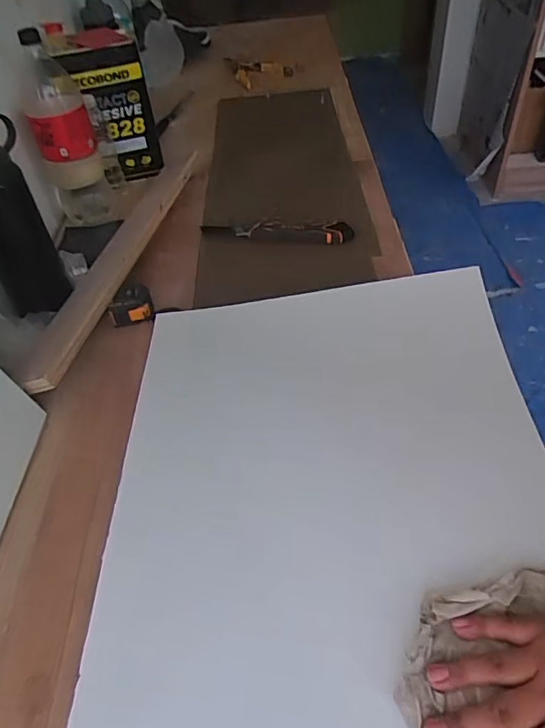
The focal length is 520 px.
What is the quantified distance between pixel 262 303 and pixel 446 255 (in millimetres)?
1325

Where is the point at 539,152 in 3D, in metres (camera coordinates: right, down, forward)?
(1.011, -0.802, 1.971)

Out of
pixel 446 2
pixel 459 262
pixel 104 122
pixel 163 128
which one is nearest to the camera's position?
pixel 104 122

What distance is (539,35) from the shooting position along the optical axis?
164.8 cm

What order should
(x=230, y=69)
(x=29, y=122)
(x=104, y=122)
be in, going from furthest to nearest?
1. (x=230, y=69)
2. (x=104, y=122)
3. (x=29, y=122)

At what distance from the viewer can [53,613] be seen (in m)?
0.47

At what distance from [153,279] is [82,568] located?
17.69 inches

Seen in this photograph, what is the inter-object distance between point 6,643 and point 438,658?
0.37 meters

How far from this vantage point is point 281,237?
32.73 inches

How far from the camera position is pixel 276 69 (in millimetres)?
1439

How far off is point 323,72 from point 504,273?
842mm

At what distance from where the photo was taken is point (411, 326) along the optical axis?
0.70m

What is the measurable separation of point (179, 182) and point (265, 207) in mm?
316

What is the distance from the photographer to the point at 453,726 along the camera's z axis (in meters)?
0.36

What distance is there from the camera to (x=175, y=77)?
1512 millimetres

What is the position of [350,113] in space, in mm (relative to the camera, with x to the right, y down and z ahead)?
(182, -588, 1222)

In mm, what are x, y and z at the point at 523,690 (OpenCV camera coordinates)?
(175, 227, 362)

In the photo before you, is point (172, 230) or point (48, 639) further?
point (172, 230)

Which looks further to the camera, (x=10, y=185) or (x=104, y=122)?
(x=104, y=122)

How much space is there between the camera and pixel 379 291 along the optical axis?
685mm

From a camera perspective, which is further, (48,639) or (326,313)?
(326,313)

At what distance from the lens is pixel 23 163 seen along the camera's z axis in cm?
85.4

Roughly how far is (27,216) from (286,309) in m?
0.36
